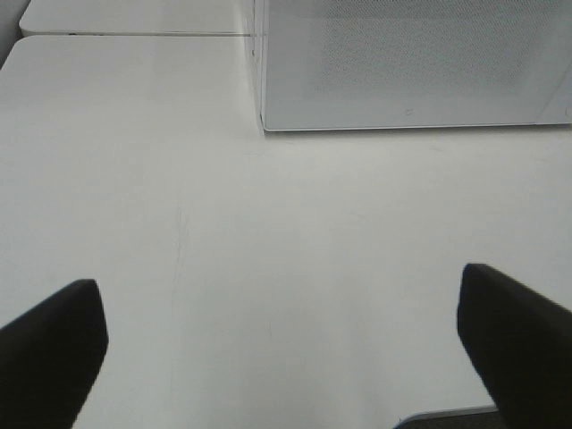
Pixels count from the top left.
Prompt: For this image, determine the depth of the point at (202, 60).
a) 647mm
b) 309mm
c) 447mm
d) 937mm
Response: a)

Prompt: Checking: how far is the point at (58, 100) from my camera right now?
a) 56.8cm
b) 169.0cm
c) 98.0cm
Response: a)

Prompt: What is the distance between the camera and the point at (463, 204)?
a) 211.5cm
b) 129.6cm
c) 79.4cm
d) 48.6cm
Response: d)

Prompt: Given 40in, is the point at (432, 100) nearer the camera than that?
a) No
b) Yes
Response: b)

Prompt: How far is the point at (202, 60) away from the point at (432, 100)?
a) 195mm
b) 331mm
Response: b)

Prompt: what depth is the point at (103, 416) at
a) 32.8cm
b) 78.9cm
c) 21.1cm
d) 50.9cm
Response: a)

